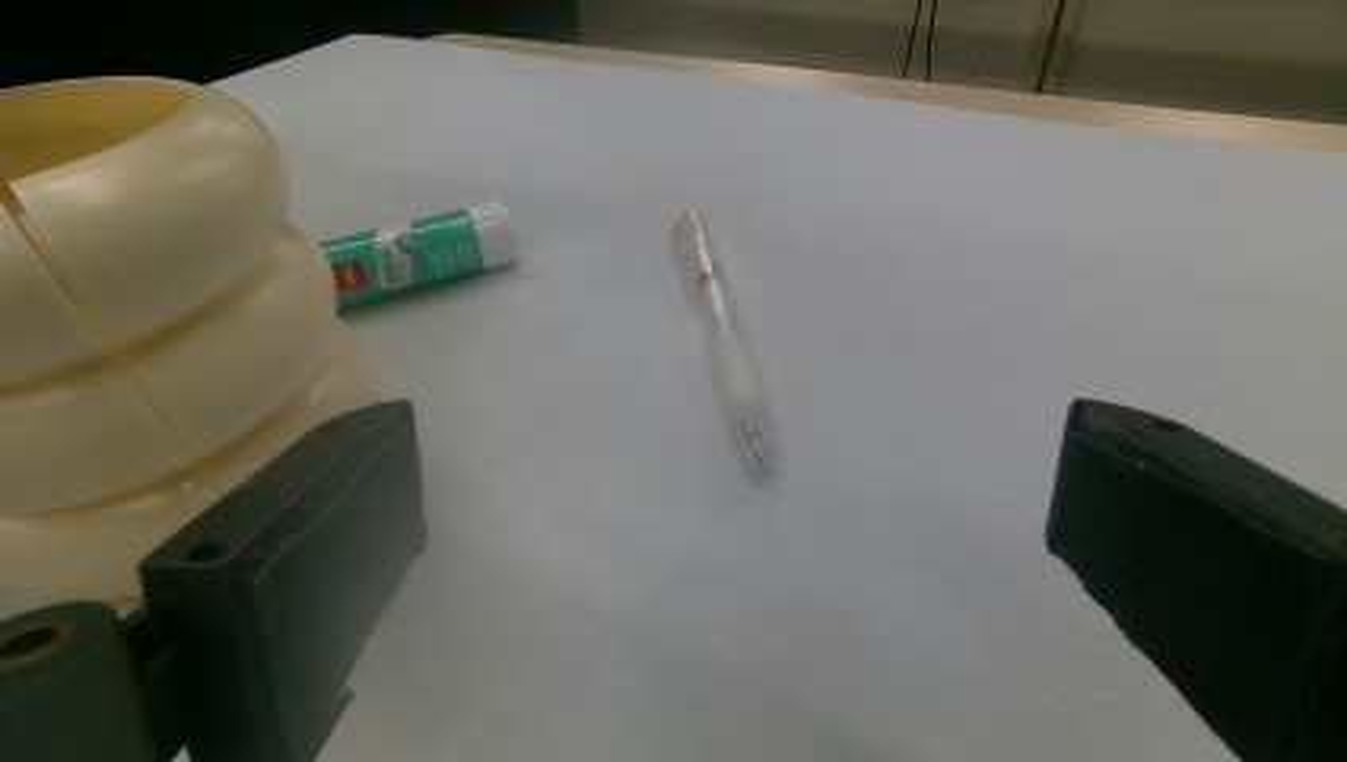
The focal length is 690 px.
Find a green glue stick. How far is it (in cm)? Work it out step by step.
Pixel: (424, 252)
Edge pixels: (413, 221), (429, 283)
Size in pixels = sqrt((429 - 413)^2 + (283 - 221)^2) = 64 px
Physical size: about 2.3 cm
Depth = focal length * physical size / size in pixels = 690 * 2.3 / 64 = 24.8 cm
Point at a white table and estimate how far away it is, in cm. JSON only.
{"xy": [954, 236], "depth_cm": 27.2}
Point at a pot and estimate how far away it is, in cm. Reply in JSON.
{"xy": [144, 319], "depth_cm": 13.3}
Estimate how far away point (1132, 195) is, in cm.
28.9
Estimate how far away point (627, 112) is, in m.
0.406
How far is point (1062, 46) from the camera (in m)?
1.256
